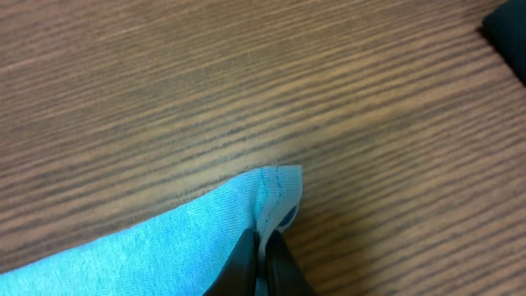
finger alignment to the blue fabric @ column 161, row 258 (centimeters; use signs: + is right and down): (-3.6, 0.6)
